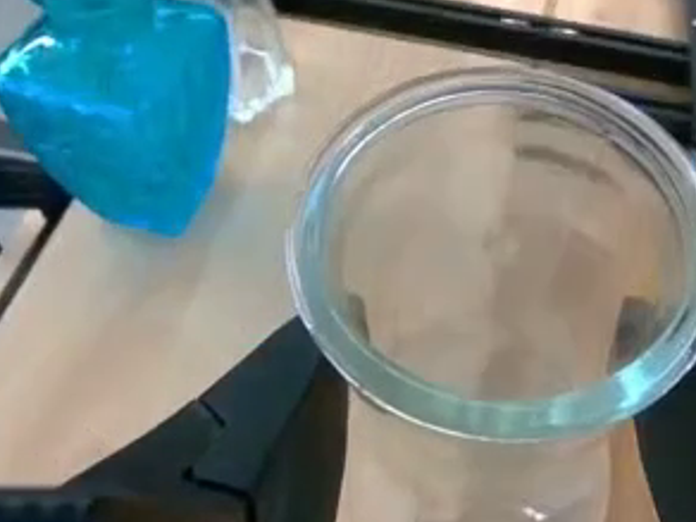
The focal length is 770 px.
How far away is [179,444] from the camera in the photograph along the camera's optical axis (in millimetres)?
68

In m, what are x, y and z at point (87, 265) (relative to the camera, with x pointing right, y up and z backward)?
(-0.107, -0.001, -0.333)

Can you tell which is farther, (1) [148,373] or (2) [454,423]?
(1) [148,373]

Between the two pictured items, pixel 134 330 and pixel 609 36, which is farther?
pixel 609 36

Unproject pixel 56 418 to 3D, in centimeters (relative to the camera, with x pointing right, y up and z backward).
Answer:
(-10.5, -5.7, -29.8)

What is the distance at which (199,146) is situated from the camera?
318mm

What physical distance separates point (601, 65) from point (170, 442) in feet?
1.391

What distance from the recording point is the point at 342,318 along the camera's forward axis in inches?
3.40

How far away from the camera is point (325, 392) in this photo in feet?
0.281

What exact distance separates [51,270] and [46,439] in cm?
7.3

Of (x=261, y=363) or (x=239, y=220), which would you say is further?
(x=239, y=220)

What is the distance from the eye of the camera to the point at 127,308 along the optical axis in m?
0.322

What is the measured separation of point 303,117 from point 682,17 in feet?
0.859

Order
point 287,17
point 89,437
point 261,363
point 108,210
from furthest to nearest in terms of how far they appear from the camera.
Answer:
point 287,17
point 108,210
point 89,437
point 261,363

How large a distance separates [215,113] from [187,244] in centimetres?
6.0

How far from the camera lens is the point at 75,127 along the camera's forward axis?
0.918 ft

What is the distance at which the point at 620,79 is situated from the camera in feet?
1.432

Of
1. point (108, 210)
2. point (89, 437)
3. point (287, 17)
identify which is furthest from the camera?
point (287, 17)

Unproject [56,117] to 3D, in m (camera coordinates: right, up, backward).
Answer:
(-0.100, 0.050, -0.274)

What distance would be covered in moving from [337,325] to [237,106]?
0.304 m

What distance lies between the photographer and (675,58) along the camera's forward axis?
43.4 centimetres

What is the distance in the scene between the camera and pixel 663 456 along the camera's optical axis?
0.089 meters
